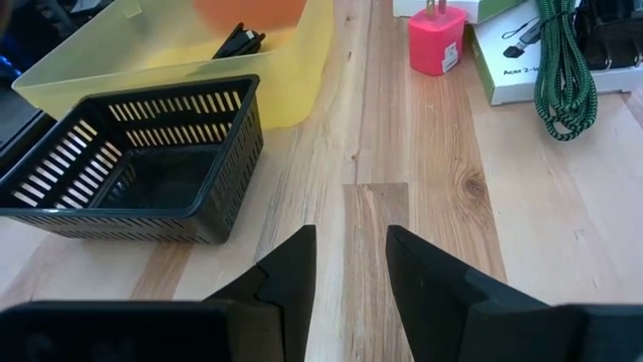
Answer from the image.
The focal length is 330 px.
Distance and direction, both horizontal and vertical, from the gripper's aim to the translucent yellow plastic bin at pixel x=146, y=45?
23.0 centimetres to the left, 8.0 centimetres up

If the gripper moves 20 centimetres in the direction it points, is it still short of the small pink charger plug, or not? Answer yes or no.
no

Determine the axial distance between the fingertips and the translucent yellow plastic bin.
approximately 33.3 centimetres

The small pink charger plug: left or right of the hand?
right

